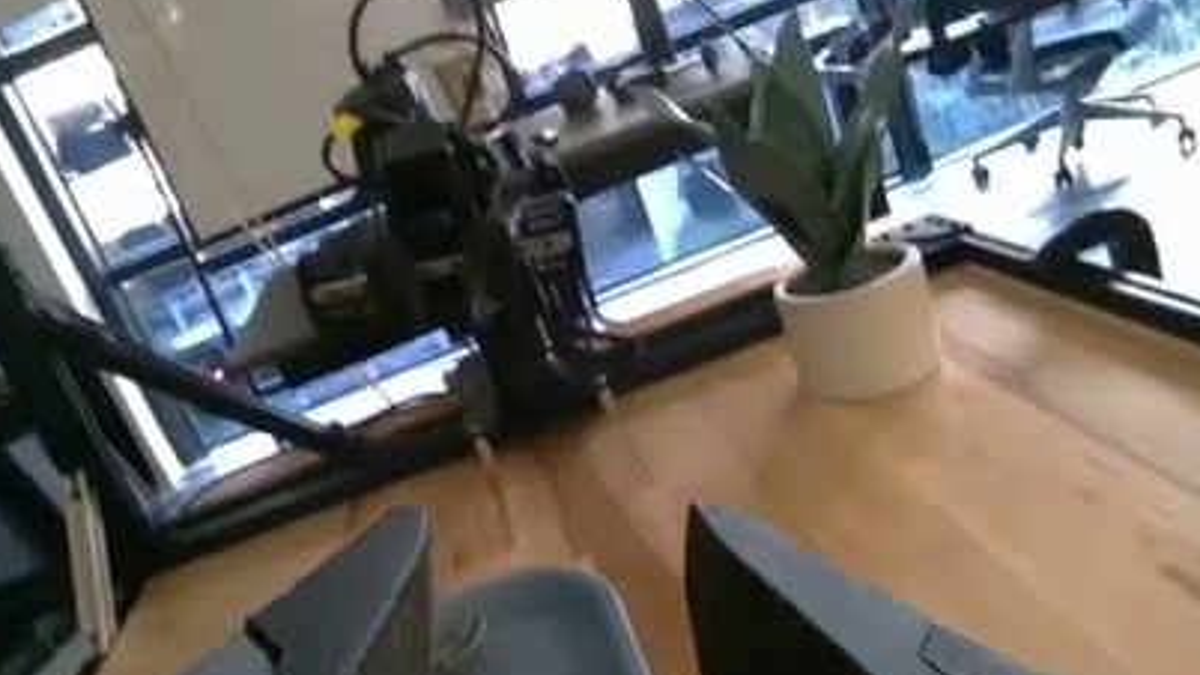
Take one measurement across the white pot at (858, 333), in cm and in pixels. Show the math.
Real size ≈ 9.1 cm
Edge pixels: (793, 352), (931, 303)
Size in pixels = √((931 - 793)² + (352 - 303)²) = 146 px
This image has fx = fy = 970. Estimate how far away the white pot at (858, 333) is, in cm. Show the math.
Depth = focal length · real size / size in pixels = 970 · 9.1 / 146 = 60.5 cm
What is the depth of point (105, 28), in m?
3.196
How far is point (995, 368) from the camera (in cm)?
60.6
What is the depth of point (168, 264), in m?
3.574
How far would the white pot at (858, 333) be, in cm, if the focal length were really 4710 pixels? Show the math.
Depth = focal length · real size / size in pixels = 4710 · 9.1 / 146 = 293.6 cm
